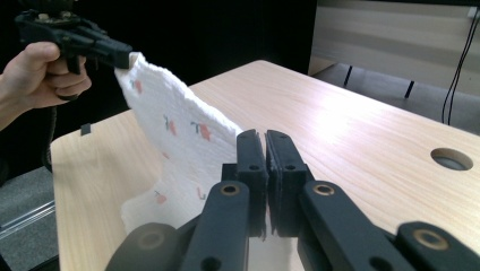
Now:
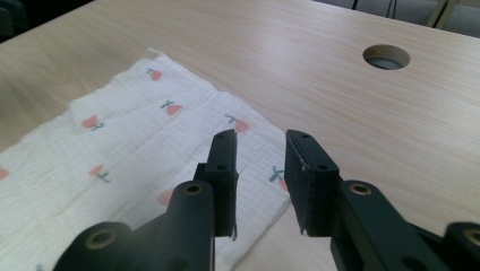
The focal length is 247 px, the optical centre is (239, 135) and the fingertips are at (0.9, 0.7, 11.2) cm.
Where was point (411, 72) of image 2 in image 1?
[475, 176]
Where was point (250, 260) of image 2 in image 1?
out of view
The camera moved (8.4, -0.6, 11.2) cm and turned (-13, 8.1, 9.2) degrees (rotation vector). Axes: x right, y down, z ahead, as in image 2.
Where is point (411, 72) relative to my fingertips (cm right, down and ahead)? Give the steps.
Match in image 1: (475, 176)
Lens distortion: small, but the point shifts too little to triangulate reliably
Depth by eye: about 26.3 cm
Right of the camera: about 18.5 cm
Down from the camera: about -6.7 cm
From the fingertips = (right, down, depth) - fingertips = (18.5, -6.7, 26.3) - (0.9, 0.7, 11.2) = (17.6, -7.4, 15.1) cm
If I closed now, would that point be between the fingertips? no
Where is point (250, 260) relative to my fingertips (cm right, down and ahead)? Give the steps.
Match in image 1: out of view, so can't triangulate
Depth by eye: about 16.9 cm
Right of the camera: about 0.8 cm
Down from the camera: about 8.7 cm
From the fingertips = (right, down, depth) - fingertips = (0.8, 8.7, 16.9) - (0.9, 0.7, 11.2) = (-0.1, 8.0, 5.7) cm
If I closed now, would that point be between the fingertips? no
